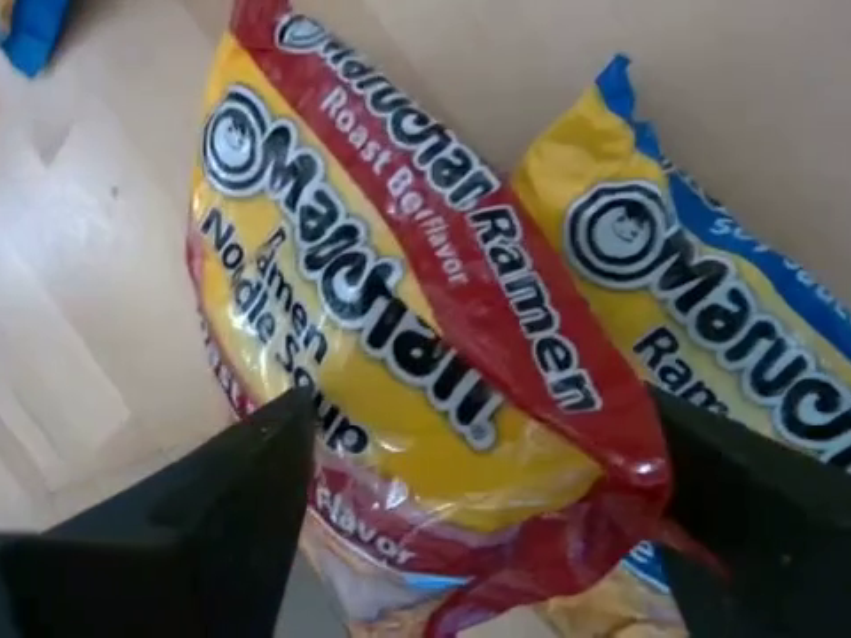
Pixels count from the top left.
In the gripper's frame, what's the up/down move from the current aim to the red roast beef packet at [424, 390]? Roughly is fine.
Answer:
Up: 1 cm
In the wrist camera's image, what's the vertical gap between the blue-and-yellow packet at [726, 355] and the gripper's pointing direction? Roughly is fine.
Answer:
Up: 1 cm
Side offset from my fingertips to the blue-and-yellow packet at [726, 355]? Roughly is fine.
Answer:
Right: 5 cm
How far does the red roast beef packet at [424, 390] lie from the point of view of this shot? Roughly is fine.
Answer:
10 cm
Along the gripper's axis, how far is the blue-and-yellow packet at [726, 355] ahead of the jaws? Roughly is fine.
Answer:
1 cm
